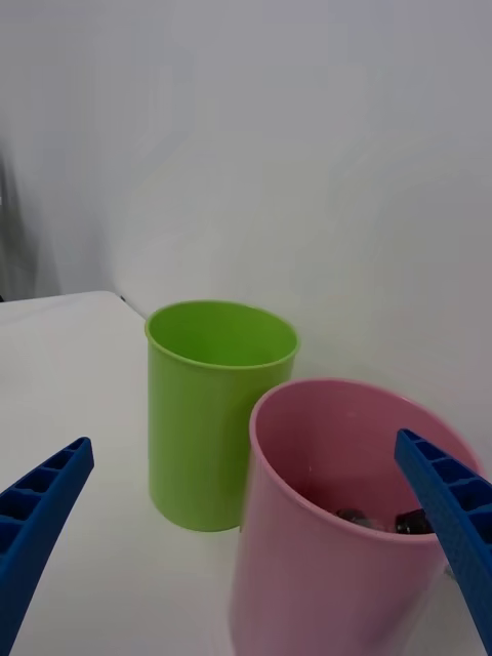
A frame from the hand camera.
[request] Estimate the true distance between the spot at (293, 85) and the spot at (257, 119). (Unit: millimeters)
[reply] Looks like 73 mm.
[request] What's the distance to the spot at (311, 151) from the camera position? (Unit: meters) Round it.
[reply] 0.50 m.
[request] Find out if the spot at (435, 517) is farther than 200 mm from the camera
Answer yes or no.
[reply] no
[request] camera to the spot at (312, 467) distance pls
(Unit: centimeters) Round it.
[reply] It's about 39 cm away.
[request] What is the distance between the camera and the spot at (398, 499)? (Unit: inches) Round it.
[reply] 14 in.
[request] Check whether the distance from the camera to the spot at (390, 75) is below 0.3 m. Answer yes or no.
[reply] no
